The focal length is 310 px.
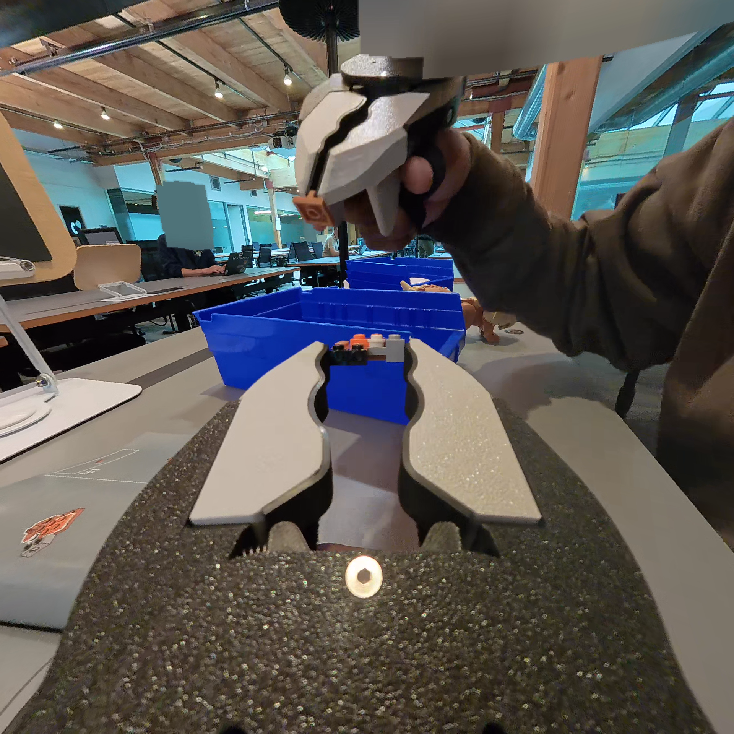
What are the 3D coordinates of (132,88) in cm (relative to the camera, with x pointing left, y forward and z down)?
(370.6, 485.8, -439.3)

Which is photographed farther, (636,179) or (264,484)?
(636,179)

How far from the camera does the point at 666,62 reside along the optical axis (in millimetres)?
2885

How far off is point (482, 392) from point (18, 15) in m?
4.132

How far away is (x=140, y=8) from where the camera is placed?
3153mm

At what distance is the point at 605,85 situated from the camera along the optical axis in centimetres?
378.0

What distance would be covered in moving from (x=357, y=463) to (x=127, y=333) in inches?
94.55

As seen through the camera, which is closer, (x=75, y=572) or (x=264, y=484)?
(x=264, y=484)

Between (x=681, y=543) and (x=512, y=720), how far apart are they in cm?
24.0

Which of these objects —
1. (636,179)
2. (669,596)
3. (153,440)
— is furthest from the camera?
(636,179)

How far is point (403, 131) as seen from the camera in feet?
0.499

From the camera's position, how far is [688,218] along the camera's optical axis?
0.258 m

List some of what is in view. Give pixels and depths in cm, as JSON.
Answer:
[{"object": "small tan plate", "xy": [314, 210], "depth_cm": 15.0}, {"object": "blue bin", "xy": [278, 341], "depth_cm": 33.7}, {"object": "small lego assembly", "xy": [369, 348], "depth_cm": 13.1}, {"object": "white base plate", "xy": [67, 401], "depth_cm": 38.3}, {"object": "booklet", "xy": [59, 528], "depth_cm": 16.6}]

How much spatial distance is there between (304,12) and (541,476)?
1.933 metres

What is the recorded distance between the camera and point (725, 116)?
12.556ft

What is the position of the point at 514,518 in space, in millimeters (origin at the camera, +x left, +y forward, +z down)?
(-30, 62, 31)

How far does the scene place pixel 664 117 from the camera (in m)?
4.116

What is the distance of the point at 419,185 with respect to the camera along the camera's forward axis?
180mm
